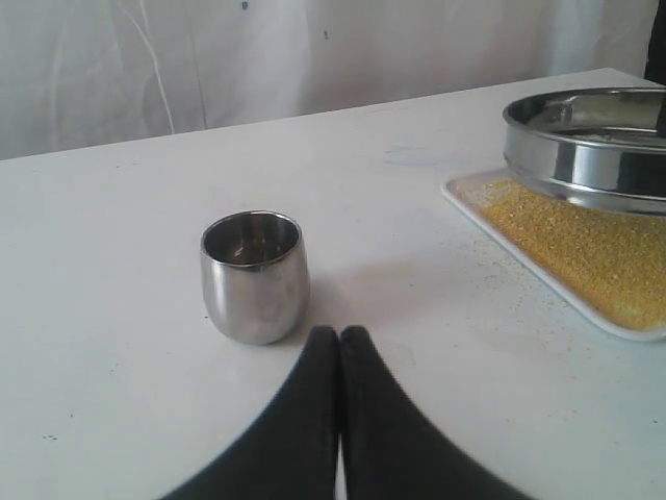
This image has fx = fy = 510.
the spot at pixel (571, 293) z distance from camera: 0.393 m
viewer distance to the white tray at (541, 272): 0.415 m
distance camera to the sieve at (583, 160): 0.308 m
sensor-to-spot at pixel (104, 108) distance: 0.708 m
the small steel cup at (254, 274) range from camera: 0.312 m
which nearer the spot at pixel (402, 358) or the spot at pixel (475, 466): the spot at pixel (475, 466)
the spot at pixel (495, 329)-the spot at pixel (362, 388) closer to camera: the spot at pixel (362, 388)
